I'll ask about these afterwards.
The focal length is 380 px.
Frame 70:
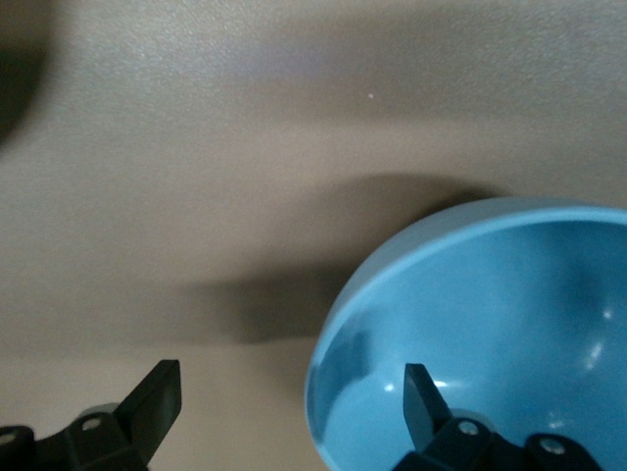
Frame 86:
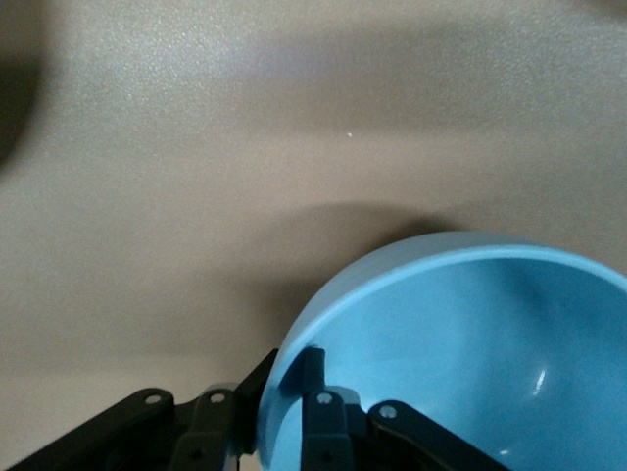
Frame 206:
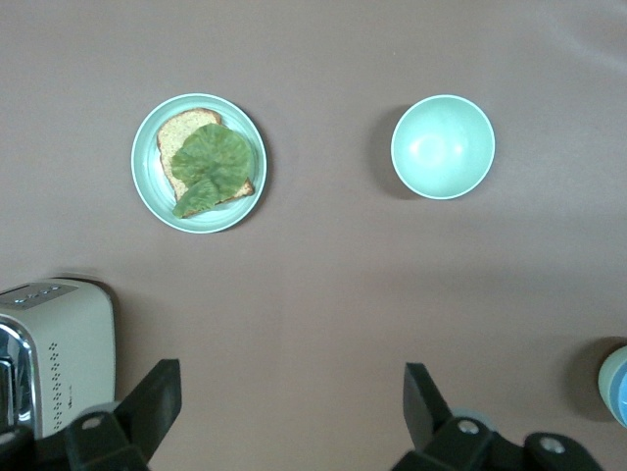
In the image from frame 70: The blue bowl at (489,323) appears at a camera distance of 16.9 centimetres.
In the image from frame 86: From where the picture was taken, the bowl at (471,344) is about 16.8 centimetres away.
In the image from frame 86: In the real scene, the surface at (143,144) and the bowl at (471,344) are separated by 16.0 centimetres, point to point.
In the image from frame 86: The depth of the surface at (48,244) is 16.3 centimetres.
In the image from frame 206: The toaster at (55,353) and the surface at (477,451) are 52.9 centimetres apart.
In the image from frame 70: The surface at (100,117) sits 14.3 centimetres from the camera.
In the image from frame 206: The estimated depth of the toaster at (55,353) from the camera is 46.7 centimetres.
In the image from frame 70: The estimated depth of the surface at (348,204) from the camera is 15.3 centimetres.
